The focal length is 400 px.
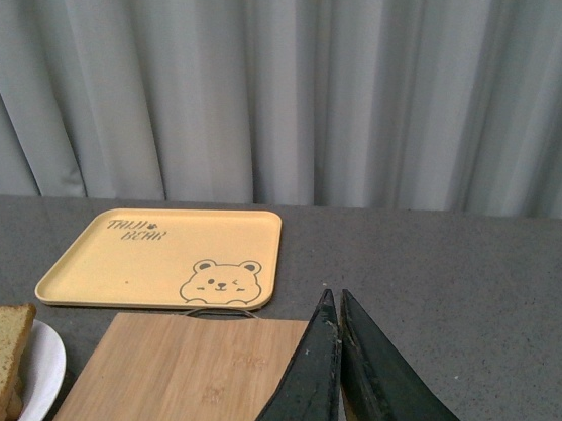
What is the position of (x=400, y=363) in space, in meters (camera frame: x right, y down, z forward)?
(0.022, 0.028, 0.073)

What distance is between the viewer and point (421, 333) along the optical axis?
1.495 feet

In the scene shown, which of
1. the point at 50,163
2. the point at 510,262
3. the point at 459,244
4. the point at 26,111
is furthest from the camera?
the point at 50,163

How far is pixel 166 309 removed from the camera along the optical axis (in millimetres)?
503

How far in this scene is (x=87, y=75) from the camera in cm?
60.6

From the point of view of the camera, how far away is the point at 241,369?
39.7 cm

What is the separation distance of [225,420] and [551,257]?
1.690 ft

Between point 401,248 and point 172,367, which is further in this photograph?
point 401,248

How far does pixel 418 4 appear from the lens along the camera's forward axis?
0.582 metres

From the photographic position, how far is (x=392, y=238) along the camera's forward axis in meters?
0.630

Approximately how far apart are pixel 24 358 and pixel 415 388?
1.522 ft

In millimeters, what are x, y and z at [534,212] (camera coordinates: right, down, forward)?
(461, 3, 714)

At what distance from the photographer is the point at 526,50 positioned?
0.583 metres

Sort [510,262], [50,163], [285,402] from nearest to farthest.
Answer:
[285,402] < [510,262] < [50,163]

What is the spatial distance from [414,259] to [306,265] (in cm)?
15.8

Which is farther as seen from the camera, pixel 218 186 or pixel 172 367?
pixel 218 186

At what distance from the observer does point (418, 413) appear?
2.43 inches

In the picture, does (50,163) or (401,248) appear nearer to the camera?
(401,248)

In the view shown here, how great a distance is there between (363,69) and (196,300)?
41.7cm

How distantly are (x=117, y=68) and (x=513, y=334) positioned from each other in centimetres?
64.5

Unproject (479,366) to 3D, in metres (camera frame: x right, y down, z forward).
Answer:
(0.210, 0.165, 0.415)

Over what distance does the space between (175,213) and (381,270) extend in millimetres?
360

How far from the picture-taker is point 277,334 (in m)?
0.440
